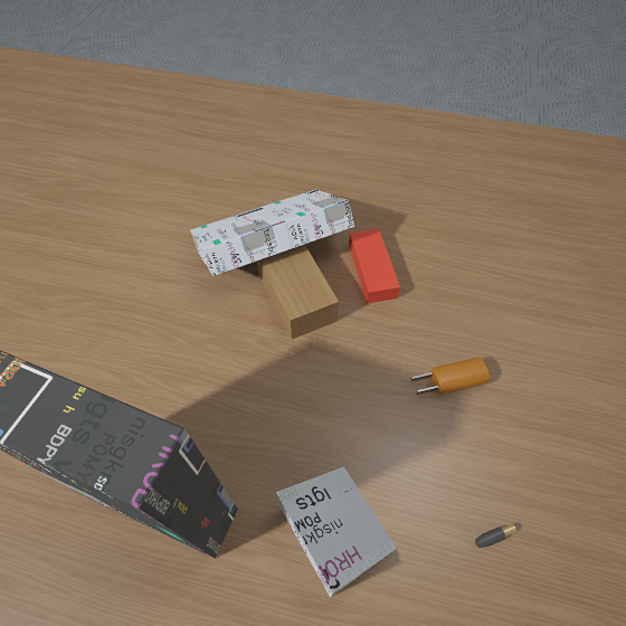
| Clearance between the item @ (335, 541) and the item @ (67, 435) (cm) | 3.2 |
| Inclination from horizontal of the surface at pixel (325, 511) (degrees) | 41 |
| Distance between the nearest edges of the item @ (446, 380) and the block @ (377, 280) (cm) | 8.3 |
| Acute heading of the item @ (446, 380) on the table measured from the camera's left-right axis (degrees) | 14 |
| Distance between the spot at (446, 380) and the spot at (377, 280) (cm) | 11.6 |
